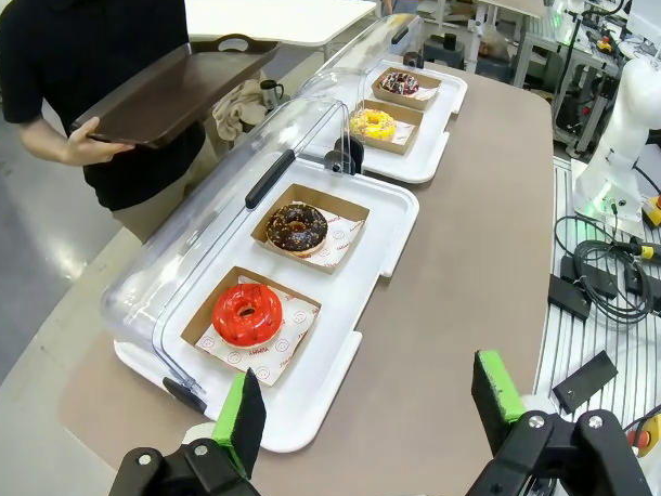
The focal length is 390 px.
[INFO] further back: the spot at 145,246 or the spot at 483,37: spot at 483,37
[INFO] sensor-to-spot at 160,60 distance (centimetres): 67.0
[INFO] distance camera to the spot at 315,248 (centimetres): 57.7
[INFO] farther target (the spot at 147,16, the spot at 579,218): spot at 579,218
[INFO] camera depth of the spot at 261,112 (centimetres): 167.5
[INFO] the spot at 160,60–the spot at 145,246 distance (centimetres): 48.4
